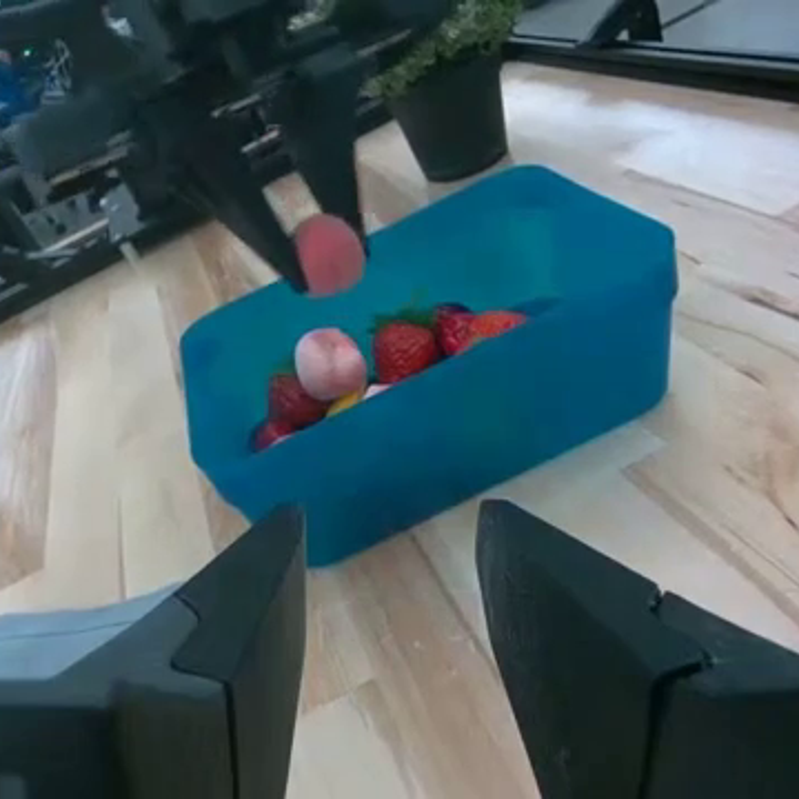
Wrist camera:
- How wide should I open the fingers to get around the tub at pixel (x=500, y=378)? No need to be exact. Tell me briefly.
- The real width of the tub at pixel (x=500, y=378) is roughly 18 centimetres.
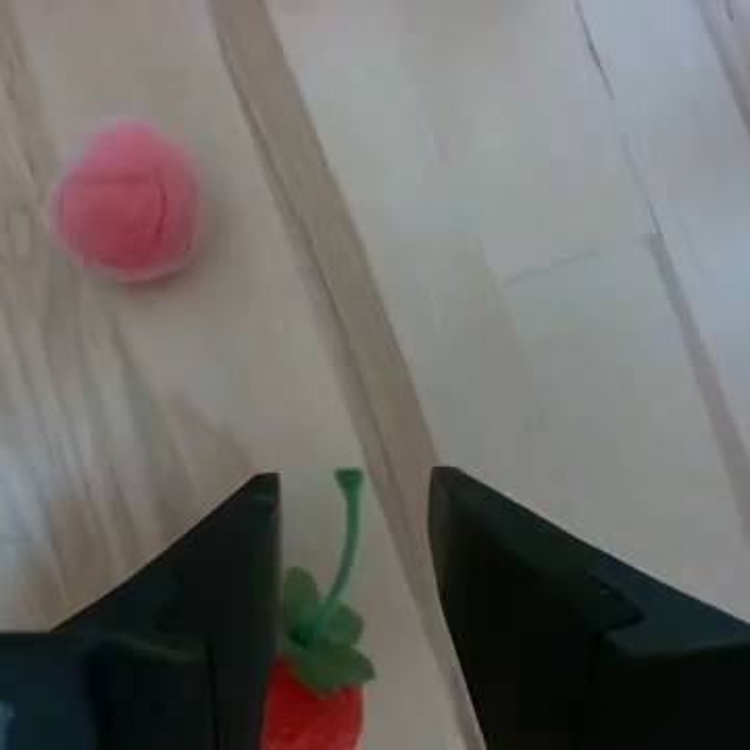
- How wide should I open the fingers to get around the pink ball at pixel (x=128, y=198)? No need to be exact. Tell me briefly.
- The real width of the pink ball at pixel (x=128, y=198) is roughly 3 centimetres.
